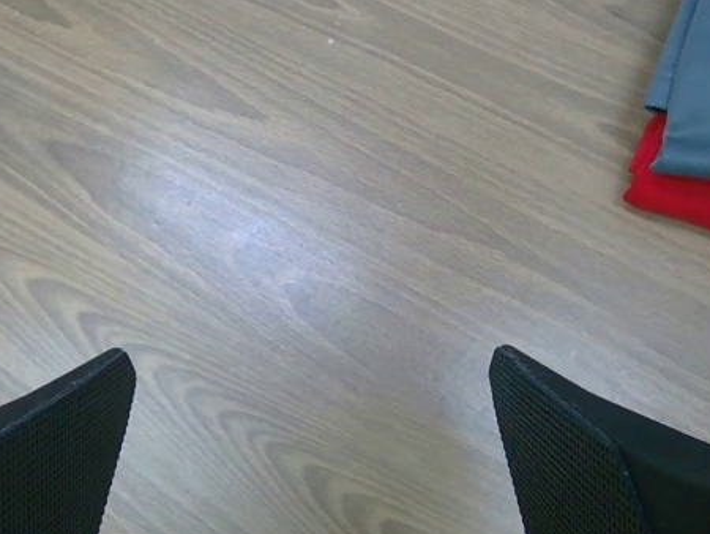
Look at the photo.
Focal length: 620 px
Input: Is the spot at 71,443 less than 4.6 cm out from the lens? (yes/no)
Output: no
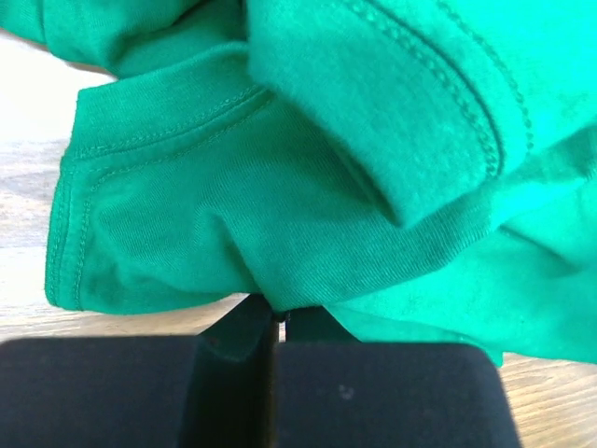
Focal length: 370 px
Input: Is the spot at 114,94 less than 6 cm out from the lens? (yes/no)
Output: no
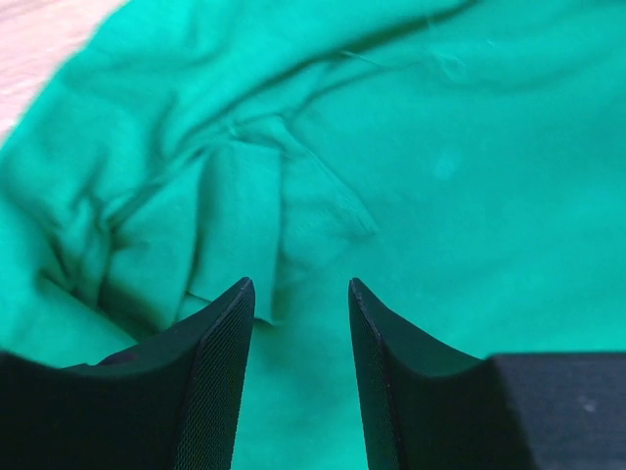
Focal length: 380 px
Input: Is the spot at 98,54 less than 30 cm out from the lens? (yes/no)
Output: yes
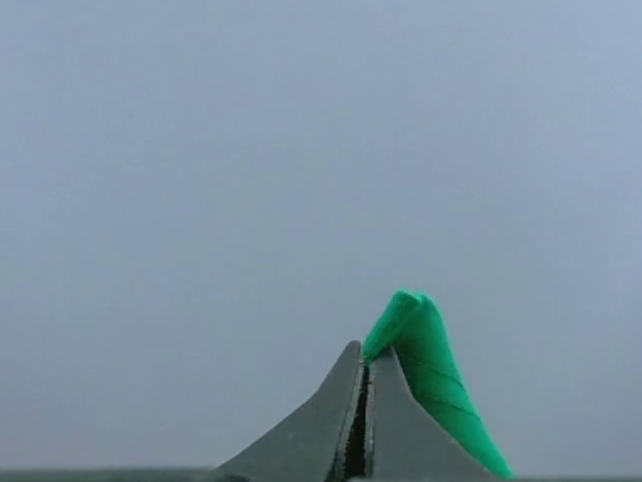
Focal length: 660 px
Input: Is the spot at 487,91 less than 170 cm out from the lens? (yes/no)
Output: yes
